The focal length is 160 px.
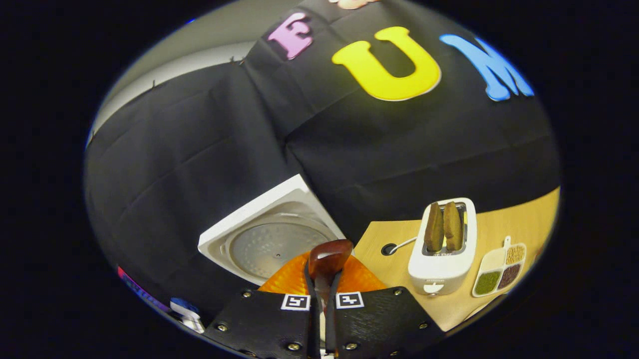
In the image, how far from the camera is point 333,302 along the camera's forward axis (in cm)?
6.2

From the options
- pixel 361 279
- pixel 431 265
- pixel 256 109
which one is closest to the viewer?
pixel 361 279

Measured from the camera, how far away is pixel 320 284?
0.293 feet

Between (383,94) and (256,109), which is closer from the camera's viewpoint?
(383,94)

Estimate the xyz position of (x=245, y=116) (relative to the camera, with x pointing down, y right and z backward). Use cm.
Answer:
(-36.5, -36.4, -65.9)

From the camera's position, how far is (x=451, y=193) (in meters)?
0.410

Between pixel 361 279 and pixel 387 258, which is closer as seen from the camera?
pixel 361 279

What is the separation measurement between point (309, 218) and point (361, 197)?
474mm

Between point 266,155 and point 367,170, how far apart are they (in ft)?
1.471

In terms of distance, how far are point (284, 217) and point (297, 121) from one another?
0.541 metres

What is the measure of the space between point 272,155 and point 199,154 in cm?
35.4

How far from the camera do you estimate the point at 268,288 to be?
0.074 metres

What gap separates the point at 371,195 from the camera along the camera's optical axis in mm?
617

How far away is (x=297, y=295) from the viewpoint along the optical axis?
6.4 cm

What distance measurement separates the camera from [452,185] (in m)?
0.395

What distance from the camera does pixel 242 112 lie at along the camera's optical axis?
0.658 metres

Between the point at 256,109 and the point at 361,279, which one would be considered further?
the point at 256,109

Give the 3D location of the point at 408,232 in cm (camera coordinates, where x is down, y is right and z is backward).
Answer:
(16.6, 25.5, -39.7)

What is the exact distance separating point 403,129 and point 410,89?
0.150 meters

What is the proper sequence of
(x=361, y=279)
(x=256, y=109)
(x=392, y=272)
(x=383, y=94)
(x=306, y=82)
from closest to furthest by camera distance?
(x=361, y=279) → (x=392, y=272) → (x=383, y=94) → (x=306, y=82) → (x=256, y=109)

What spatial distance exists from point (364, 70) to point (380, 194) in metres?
0.516

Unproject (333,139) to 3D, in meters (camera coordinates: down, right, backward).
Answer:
(-0.182, 0.048, -0.585)

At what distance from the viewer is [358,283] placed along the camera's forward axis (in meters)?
0.082
